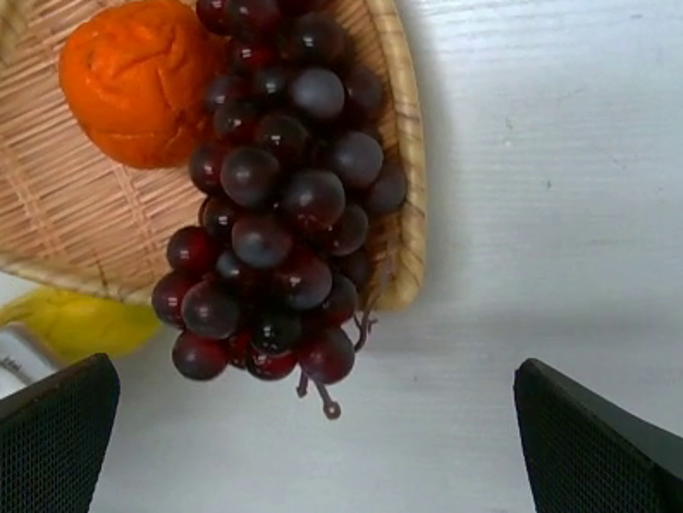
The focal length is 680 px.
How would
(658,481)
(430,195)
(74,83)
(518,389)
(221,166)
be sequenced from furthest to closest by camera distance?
(430,195)
(74,83)
(221,166)
(518,389)
(658,481)

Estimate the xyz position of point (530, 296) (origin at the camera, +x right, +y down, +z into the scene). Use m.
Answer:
(0.081, 0.017, 0.286)

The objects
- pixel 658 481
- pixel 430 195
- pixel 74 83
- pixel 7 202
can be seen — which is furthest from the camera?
pixel 7 202

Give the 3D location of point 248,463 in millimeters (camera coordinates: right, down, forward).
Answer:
(-50, 112, 359)

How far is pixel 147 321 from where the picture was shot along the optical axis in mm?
323

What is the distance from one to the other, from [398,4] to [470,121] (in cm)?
5.5

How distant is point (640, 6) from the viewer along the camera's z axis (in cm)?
24.7

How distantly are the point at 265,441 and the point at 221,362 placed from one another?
5.27 inches

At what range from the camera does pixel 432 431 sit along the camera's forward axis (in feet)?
1.04

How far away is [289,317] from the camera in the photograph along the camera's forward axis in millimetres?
231

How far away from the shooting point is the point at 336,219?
0.722ft

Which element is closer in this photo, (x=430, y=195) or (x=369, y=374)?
(x=430, y=195)

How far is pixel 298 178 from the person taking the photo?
0.705ft

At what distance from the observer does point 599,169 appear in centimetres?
26.5

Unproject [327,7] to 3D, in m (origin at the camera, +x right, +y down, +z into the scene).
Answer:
(-0.005, -0.097, 0.269)

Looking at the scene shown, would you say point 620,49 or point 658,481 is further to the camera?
point 620,49

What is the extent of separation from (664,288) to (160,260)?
0.22 m

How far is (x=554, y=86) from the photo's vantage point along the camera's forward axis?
0.26 m

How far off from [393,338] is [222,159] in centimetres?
12.9

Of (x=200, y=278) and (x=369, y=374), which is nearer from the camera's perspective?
(x=200, y=278)

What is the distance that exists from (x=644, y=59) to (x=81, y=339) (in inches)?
10.16

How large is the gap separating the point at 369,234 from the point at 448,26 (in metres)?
0.09

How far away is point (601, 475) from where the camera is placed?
0.324 ft
